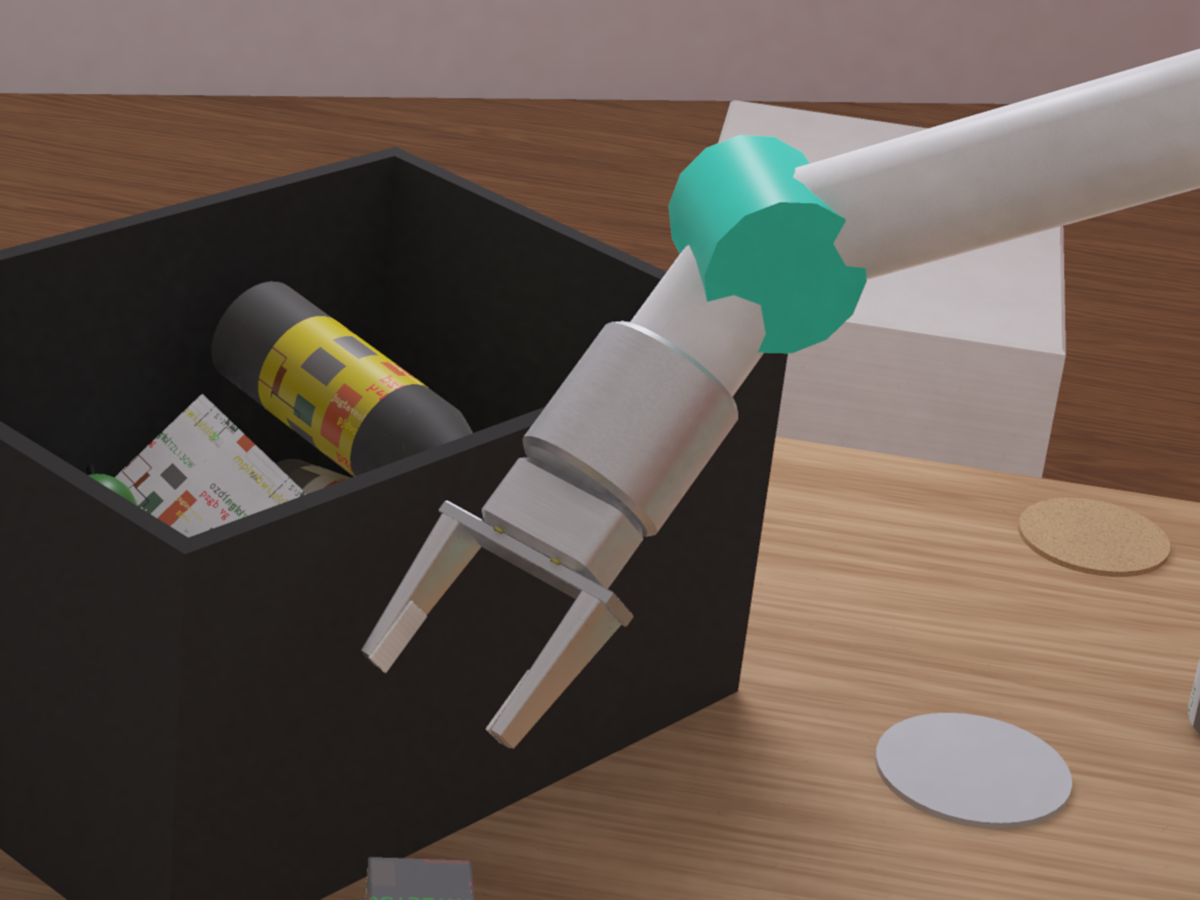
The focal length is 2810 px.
Prompt: What's the length of the vector from the coaster near 1094,537 to the bottle near 328,381? In m, please.
Response: 0.5m.

Prompt: How far from the point at 937,2 is the point at 1016,674?
[A] 22.1m
[B] 11.6m
[C] 3.2m
[D] 6.1m
Response: C

Prompt: how far away is the bottle near 328,381 from the camera in this shot
[A] 1.5m
[B] 2.3m
Response: A

Prompt: At what distance from the camera does the coaster near 1094,537 appear?
[A] 3.0m
[B] 1.7m
Response: B

